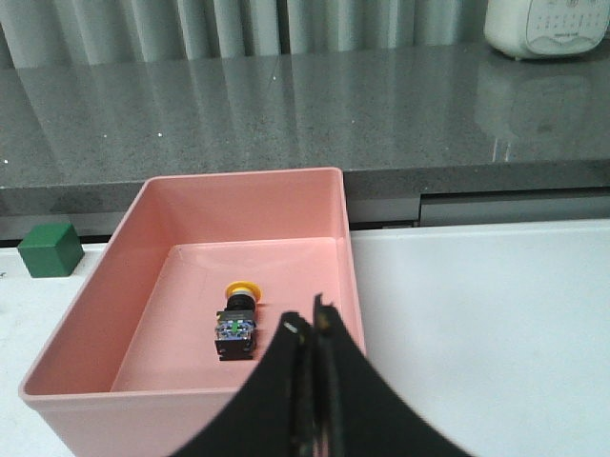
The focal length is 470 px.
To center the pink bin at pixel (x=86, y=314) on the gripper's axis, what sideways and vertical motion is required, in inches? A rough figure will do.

left by 8, down by 6

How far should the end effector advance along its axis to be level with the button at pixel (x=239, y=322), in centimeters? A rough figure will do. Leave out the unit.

30

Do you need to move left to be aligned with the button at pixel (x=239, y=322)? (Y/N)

Y.

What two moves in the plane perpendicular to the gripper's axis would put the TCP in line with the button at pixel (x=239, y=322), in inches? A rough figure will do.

left by 3, down by 7

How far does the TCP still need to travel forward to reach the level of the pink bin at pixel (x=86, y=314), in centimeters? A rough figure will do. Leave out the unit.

25

